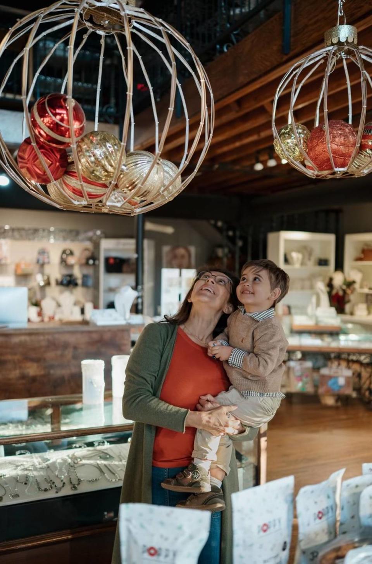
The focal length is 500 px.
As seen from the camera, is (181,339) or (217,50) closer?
(181,339)

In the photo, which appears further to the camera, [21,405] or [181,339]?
[21,405]

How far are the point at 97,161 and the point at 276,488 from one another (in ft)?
3.11

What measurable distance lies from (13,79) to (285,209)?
456cm

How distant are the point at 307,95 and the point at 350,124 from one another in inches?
74.3

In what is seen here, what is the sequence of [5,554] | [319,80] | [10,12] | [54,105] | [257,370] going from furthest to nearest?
[10,12] > [319,80] > [5,554] > [257,370] > [54,105]

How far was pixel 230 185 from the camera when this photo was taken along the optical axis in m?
8.34

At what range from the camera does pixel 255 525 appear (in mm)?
1220

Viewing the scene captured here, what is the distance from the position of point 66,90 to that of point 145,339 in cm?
602

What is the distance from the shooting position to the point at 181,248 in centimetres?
1046

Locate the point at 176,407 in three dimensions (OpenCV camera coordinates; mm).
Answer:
(-34, 438, 1733)

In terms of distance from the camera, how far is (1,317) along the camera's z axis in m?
3.92

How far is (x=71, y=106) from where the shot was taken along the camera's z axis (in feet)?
3.77

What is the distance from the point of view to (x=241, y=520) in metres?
1.21

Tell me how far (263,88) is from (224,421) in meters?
2.83

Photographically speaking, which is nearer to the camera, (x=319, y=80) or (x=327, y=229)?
(x=319, y=80)

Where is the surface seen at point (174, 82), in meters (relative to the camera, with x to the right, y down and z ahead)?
(-0.03, -0.49, 1.23)

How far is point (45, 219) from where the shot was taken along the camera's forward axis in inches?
341

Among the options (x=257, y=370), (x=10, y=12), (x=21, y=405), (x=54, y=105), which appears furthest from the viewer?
(x=10, y=12)

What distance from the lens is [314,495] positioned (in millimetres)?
1291

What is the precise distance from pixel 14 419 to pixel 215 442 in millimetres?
1179

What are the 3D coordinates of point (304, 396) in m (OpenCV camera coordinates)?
(1.59, 1.53, 6.66)

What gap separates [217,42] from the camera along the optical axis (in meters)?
3.84
